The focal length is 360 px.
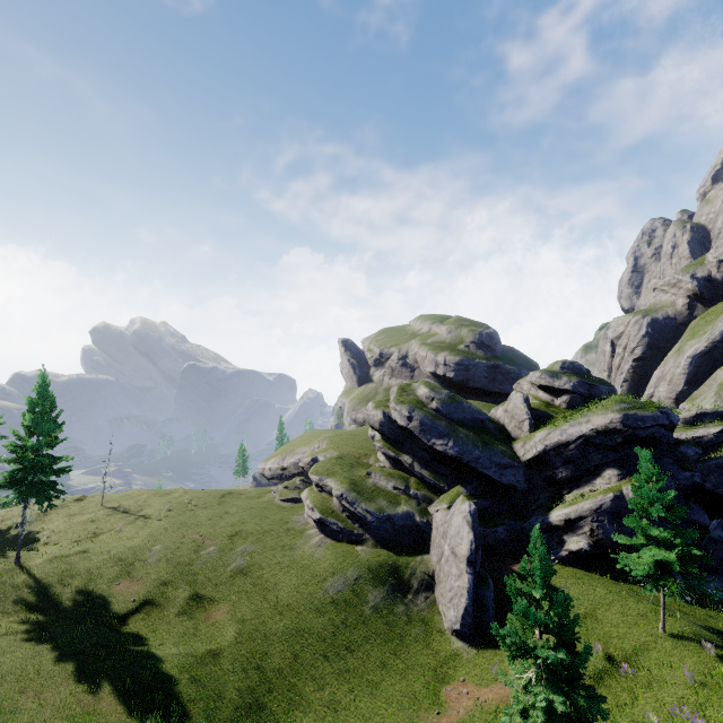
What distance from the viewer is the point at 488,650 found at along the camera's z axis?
24.0 metres

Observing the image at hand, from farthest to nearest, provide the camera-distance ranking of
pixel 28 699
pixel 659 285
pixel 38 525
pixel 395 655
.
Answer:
pixel 659 285
pixel 38 525
pixel 395 655
pixel 28 699

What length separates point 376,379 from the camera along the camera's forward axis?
73625 millimetres

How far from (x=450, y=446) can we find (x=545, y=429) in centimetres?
853

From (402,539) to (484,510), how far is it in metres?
8.20

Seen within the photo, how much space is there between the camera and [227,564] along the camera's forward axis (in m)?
32.0

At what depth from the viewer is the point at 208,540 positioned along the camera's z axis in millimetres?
35219

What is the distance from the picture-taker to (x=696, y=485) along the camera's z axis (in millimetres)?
26781

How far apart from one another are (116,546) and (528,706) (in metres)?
35.0

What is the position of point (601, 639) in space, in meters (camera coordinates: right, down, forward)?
(14.56, 16.89, 21.92)

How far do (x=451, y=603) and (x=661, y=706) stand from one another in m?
12.0

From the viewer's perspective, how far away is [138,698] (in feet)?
61.6

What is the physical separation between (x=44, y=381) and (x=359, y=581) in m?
30.4

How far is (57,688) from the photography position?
18.5 meters

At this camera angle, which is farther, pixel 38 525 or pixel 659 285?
pixel 659 285

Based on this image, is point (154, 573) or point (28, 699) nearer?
point (28, 699)

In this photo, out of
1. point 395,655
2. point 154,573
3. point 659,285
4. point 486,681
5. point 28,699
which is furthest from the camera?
point 659,285

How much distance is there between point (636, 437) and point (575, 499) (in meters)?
6.77

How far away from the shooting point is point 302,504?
45.0m

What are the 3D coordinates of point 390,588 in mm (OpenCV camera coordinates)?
(2361, 18562, 29625)

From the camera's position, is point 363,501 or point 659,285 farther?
point 659,285

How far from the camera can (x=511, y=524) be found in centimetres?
3338

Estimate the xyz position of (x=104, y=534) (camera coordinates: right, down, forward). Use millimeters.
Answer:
(-25860, 17449, 36375)
